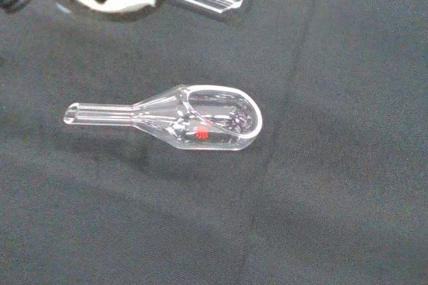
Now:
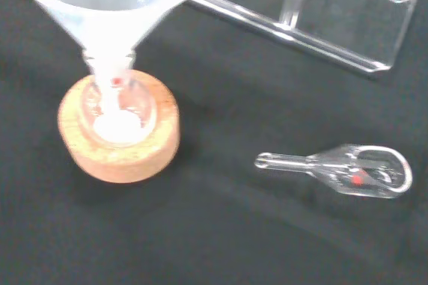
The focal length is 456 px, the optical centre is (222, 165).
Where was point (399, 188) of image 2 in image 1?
[248, 135]
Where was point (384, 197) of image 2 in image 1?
[234, 148]
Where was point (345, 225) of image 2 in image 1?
[185, 188]
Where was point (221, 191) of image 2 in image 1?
[16, 159]
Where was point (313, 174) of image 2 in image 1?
[140, 127]
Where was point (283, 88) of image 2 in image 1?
[111, 31]
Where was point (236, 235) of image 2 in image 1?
[33, 214]
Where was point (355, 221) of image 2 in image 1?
[198, 181]
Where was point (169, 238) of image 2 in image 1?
out of view
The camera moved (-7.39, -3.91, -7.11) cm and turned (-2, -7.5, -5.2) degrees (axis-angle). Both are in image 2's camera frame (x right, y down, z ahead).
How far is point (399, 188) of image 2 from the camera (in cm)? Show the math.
In image 1: (248, 135)
Lens distortion: small
With the camera's turn undone = (248, 135) rotated by (2, 7.5, 5.2) degrees = (312, 124)
Parallax in x = 312 - 399 = -87 px
Pixels from centre = 312 - 222 = 90 px
Depth = (focal length * move right - pixels from centre * move ahead) / parallax = (456 * (-7.39) - 90 * (-7.11)) / (-87) = (-3369.84 - (-639.9)) / (-87) = -2729.94 / (-87) = 31.4 cm
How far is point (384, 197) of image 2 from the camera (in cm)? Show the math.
In image 1: (234, 148)
Lens distortion: small
With the camera's turn undone = (234, 148) rotated by (2, 7.5, 5.2) degrees = (297, 136)
Parallax in x = 297 - 384 = -87 px
Pixels from centre = 297 - 222 = 75 px
Depth = (focal length * move right - pixels from centre * move ahead) / parallax = (456 * (-7.39) - 75 * (-7.11)) / (-87) = (-3369.84 - (-533.25)) / (-87) = -2836.59 / (-87) = 32.6 cm
